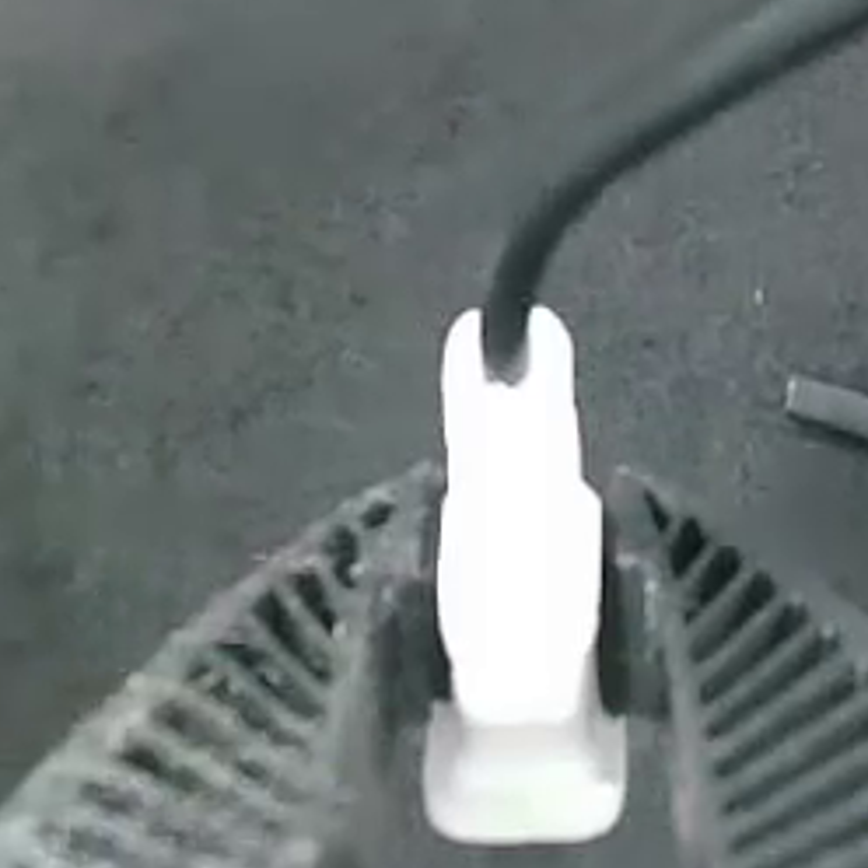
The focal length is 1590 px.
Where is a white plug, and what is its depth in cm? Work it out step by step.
Location: (512, 670)
Endpoints: (439, 574), (600, 574)
Size in the image = 600 − 439 = 161 px
Actual size ≈ 1.2 cm
Depth = focal length × actual size / size in the image = 1590 × 1.2 / 161 = 11.9 cm
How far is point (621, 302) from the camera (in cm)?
19.1
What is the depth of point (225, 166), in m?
0.202
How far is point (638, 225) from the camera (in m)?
0.194
